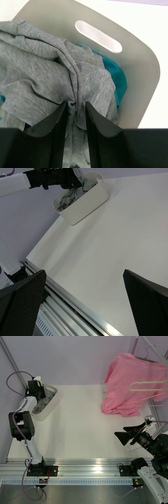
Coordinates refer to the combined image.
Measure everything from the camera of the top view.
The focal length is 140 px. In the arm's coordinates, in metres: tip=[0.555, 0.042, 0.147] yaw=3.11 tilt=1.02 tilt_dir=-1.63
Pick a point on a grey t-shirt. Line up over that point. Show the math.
Grey t-shirt: pixel (34, 71)
Going straight down, the gripper lands at: (76, 105)
Error right in the image ~ -0.045 m
Error up in the image ~ 0.035 m
Image right, in the arm's axes = (cos(yaw), sin(yaw)) = (cos(3.11), sin(3.11)) = (-1.000, 0.032)
Image up, in the arm's axes = (-sin(yaw), cos(yaw)) = (-0.032, -1.000)
Move = error right * image right + error up * image up = -0.045 * (-1.000, 0.032) + 0.035 * (-0.032, -1.000) = (0.044, -0.036) m
Target = tip + move = (0.555, 0.042) + (0.044, -0.036) = (0.599, 0.006) m
Distance to move = sqrt(0.044**2 + (-0.036)**2) = 0.057 m
Lined up before moving (within 0.02 m)? 0.057 >= 0.02, so no
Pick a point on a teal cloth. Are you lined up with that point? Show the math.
Teal cloth: pixel (115, 75)
Going straight down, the gripper lands at: (76, 105)
Error right in the image ~ 0.074 m
Error up in the image ~ 0.057 m
Image right, in the arm's axes = (cos(yaw), sin(yaw)) = (cos(3.11), sin(3.11)) = (-1.000, 0.032)
Image up, in the arm's axes = (-sin(yaw), cos(yaw)) = (-0.032, -1.000)
Move = error right * image right + error up * image up = 0.074 * (-1.000, 0.032) + 0.057 * (-0.032, -1.000) = (-0.076, -0.055) m
Target = tip + move = (0.555, 0.042) + (-0.076, -0.055) = (0.479, -0.013) m
Distance to move = sqrt((-0.076)**2 + (-0.055)**2) = 0.094 m
Lined up (within 0.02 m)? 0.094 >= 0.02, so no
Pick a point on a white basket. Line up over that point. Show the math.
White basket: pixel (141, 71)
Going straight down, the gripper lands at: (76, 105)
Error right in the image ~ 0.098 m
Error up in the image ~ 0.052 m
Image right, in the arm's axes = (cos(yaw), sin(yaw)) = (cos(3.11), sin(3.11)) = (-1.000, 0.032)
Image up, in the arm's axes = (-sin(yaw), cos(yaw)) = (-0.032, -1.000)
Move = error right * image right + error up * image up = 0.098 * (-1.000, 0.032) + 0.052 * (-0.032, -1.000) = (-0.100, -0.049) m
Target = tip + move = (0.555, 0.042) + (-0.100, -0.049) = (0.455, -0.007) m
Distance to move = sqrt((-0.100)**2 + (-0.049)**2) = 0.111 m
Lined up before moving (within 0.02 m)? 0.111 >= 0.02, so no
